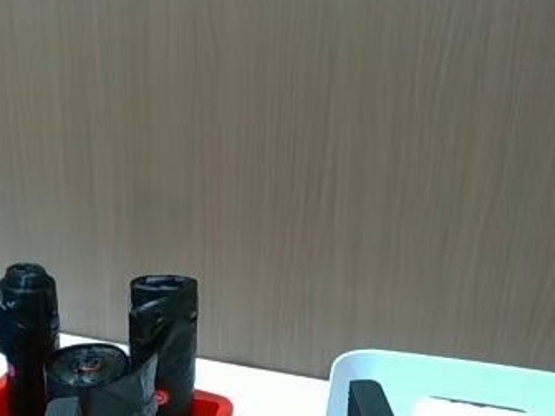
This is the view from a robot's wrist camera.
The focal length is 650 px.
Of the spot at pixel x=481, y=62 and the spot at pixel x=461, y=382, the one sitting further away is the spot at pixel x=481, y=62.
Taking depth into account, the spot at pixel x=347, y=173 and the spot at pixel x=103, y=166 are two hundred thirty-three millimetres apart.
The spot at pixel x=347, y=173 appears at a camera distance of five hundred seventy-four millimetres.
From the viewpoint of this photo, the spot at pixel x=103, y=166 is six hundred twenty millimetres away.
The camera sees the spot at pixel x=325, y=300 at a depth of six hundred fifteen millimetres.
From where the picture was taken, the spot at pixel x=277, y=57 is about five hundred fifty-six millimetres away.
